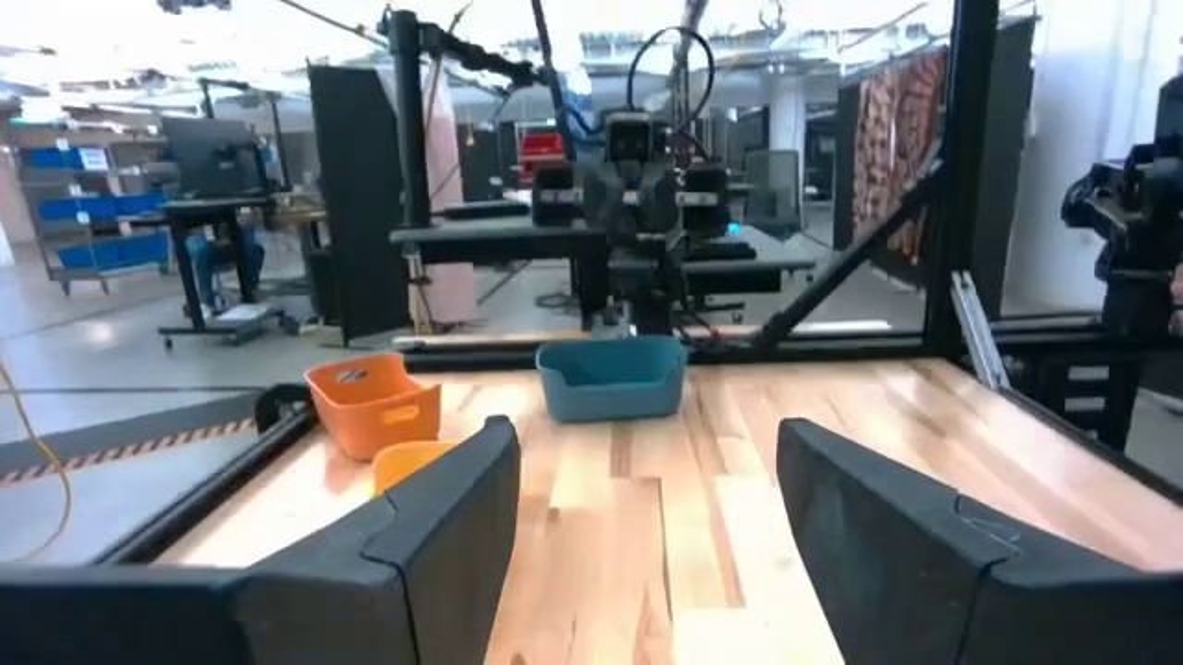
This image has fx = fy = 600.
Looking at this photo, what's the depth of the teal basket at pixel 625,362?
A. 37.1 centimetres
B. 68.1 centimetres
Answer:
B. 68.1 centimetres
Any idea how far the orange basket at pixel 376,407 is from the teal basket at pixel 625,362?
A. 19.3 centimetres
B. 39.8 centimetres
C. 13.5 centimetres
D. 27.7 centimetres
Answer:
D. 27.7 centimetres
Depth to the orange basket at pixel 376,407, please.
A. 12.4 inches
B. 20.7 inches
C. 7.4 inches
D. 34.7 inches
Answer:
B. 20.7 inches
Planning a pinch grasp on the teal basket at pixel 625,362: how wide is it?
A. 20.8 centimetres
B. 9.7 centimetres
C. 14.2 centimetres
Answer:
C. 14.2 centimetres
